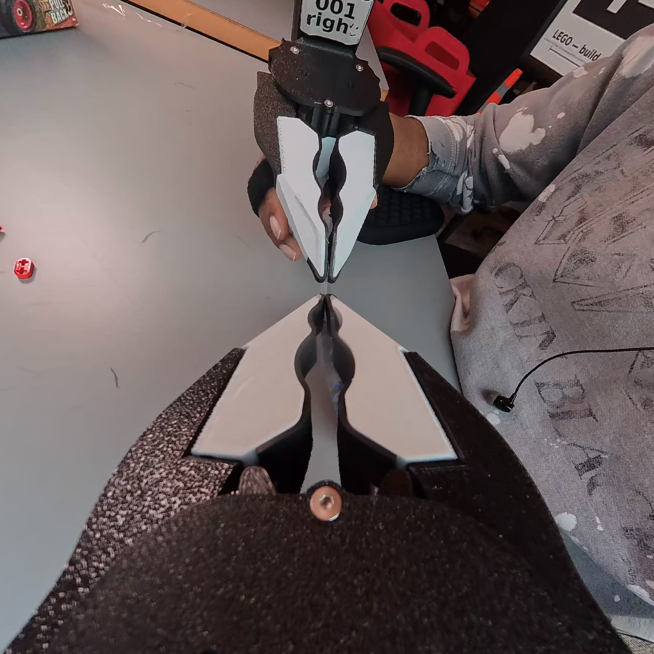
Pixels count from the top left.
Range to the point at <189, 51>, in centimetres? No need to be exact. 43 cm
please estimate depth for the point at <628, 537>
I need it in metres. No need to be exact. 0.17 m
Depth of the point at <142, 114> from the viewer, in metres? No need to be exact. 0.31 m
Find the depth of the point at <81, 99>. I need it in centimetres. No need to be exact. 29 cm
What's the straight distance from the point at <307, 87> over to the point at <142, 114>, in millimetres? 259 mm
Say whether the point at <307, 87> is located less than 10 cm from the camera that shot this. Nope
